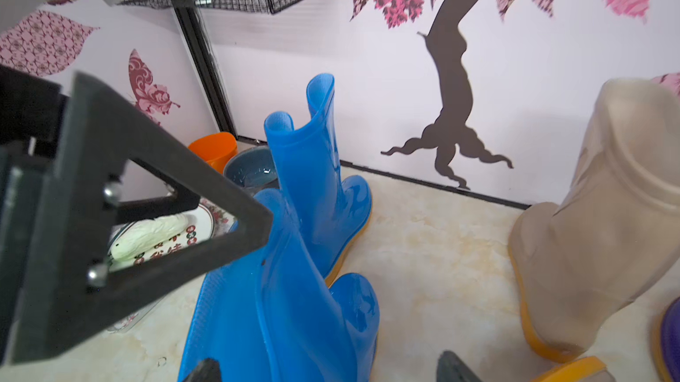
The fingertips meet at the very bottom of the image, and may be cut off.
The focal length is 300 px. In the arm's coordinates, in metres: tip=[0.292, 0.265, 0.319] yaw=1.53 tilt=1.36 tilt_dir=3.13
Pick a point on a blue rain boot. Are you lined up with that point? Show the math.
Blue rain boot: at (332, 205)
Where the gripper would land, going straight down: below the picture
Error right in the picture ~ -0.019 m
Error up in the picture ~ 0.263 m
Picture right, in the arm's axes = (cos(yaw), sin(yaw)) = (cos(1.53), sin(1.53)) = (0.041, 0.999)
Picture up, in the arm's axes = (-sin(yaw), cos(yaw)) = (-0.999, 0.041)
Move = error right * picture right + error up * picture up = -0.019 * (0.041, 0.999) + 0.263 * (-0.999, 0.041) = (-0.264, -0.008) m
Target = tip + move = (0.292, 0.265) + (-0.264, -0.008) = (0.028, 0.257) m
Distance to move = sqrt((-0.264)**2 + (-0.008)**2) = 0.264 m
Lined up (within 0.02 m)? 0.264 >= 0.02, so no
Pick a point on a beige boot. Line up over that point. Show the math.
Beige boot: at (593, 249)
Where the gripper would land, going straight down: below the picture
Error right in the picture ~ 0.213 m
Error up in the picture ~ 0.137 m
Picture right, in the arm's axes = (cos(yaw), sin(yaw)) = (cos(1.53), sin(1.53)) = (0.041, 0.999)
Picture up, in the arm's axes = (-sin(yaw), cos(yaw)) = (-0.999, 0.041)
Move = error right * picture right + error up * picture up = 0.213 * (0.041, 0.999) + 0.137 * (-0.999, 0.041) = (-0.128, 0.218) m
Target = tip + move = (0.292, 0.265) + (-0.128, 0.218) = (0.164, 0.483) m
Distance to move = sqrt((-0.128)**2 + 0.218**2) = 0.253 m
Lined up already (within 0.02 m)? 0.253 >= 0.02, so no
